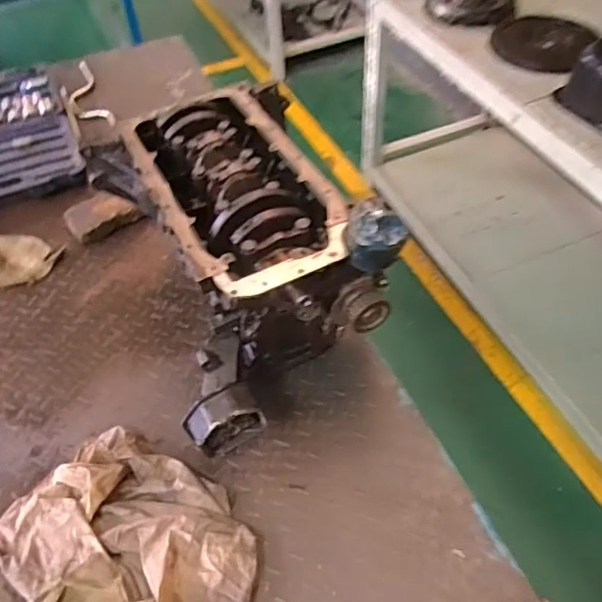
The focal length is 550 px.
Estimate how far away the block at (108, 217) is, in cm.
113.4
